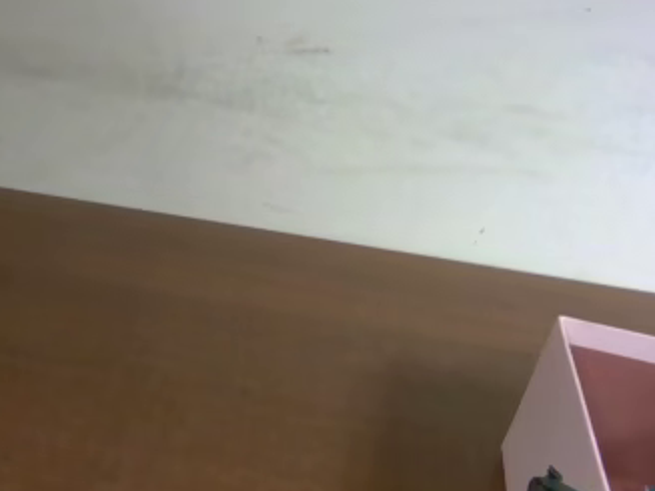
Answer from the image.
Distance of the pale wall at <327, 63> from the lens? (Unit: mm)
Roughly 576 mm from the viewpoint.
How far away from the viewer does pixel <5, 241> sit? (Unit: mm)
It's roughly 524 mm from the lens.
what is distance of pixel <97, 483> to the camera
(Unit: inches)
It's about 12.2 in away.
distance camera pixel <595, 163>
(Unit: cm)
It's roughly 60.9 cm from the lens.
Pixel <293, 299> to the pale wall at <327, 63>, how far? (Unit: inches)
My estimate is 8.2 in.
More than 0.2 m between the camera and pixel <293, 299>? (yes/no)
yes
